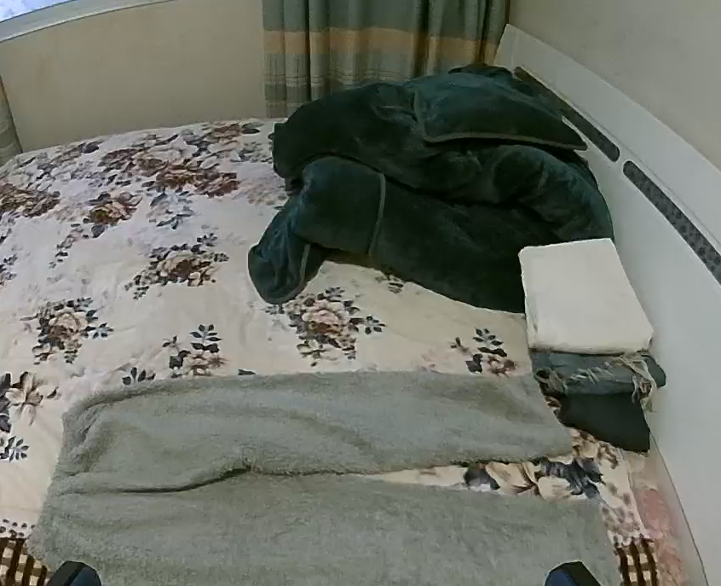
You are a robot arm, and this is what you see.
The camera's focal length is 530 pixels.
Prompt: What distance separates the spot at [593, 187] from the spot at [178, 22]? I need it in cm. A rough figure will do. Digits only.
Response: 154

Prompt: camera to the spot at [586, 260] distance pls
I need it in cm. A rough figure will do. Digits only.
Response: 100

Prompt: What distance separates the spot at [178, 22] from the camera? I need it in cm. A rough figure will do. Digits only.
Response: 170

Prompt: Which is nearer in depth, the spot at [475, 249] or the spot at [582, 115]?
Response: spot at [475, 249]

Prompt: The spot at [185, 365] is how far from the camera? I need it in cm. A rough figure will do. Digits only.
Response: 92

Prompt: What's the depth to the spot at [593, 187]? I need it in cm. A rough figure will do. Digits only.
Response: 110

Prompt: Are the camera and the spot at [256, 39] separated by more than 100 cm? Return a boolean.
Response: true

